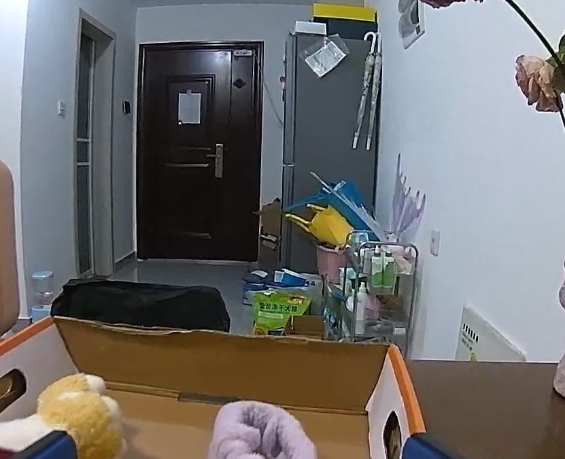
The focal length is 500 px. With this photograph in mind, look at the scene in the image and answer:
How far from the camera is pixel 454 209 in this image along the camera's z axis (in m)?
1.638

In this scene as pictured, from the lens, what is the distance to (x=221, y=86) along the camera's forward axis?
183.05 inches

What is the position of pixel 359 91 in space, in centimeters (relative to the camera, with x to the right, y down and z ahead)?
(46.5, -84.0, 296.6)

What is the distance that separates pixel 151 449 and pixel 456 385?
0.333 metres

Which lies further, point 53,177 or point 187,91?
point 187,91

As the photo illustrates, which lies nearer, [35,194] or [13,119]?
[13,119]

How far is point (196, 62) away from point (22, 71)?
7.674 feet

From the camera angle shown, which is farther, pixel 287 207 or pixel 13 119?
pixel 287 207

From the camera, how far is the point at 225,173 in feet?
15.608

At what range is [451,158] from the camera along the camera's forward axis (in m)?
1.695

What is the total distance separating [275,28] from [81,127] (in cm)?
203.2

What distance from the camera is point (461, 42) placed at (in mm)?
1562

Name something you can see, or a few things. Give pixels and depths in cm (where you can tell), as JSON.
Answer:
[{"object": "box", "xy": [173, 364], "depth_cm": 44.9}, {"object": "plush", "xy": [77, 422]}]

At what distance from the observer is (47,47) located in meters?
2.763

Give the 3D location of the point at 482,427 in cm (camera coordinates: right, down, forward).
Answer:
(18.9, 17.5, 41.8)

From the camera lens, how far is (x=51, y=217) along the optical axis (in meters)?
2.976

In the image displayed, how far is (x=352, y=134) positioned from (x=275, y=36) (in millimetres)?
2033

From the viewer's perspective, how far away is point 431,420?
43.3cm
